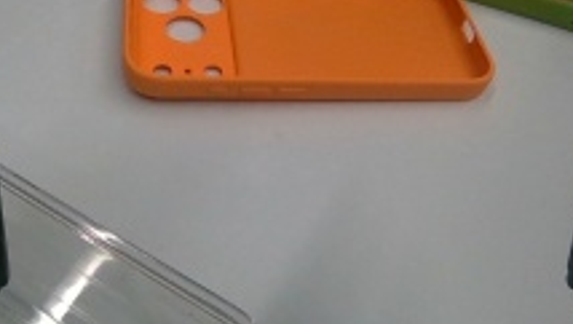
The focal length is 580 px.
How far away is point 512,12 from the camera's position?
11.20 inches

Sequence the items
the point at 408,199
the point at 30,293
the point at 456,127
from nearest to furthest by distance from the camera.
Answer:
the point at 30,293, the point at 408,199, the point at 456,127

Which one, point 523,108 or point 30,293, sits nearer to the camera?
point 30,293

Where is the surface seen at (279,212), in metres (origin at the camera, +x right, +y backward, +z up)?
(-0.003, -0.198, -0.017)

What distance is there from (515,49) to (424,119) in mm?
69

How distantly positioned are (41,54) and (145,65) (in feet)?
0.140

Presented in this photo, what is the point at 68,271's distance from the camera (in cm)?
17.3

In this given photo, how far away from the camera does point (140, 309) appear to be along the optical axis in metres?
0.171

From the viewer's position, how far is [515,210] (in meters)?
0.215

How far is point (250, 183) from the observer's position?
0.667 ft

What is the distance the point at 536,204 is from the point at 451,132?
0.040 m

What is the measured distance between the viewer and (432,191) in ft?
0.703

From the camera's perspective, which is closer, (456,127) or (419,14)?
(456,127)

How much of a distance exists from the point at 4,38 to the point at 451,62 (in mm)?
188

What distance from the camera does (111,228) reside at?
0.184 meters

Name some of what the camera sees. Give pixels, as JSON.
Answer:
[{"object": "clear tray", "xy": [62, 314]}]

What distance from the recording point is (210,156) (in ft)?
0.680

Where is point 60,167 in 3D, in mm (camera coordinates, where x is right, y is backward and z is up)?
(-78, -194, -2)
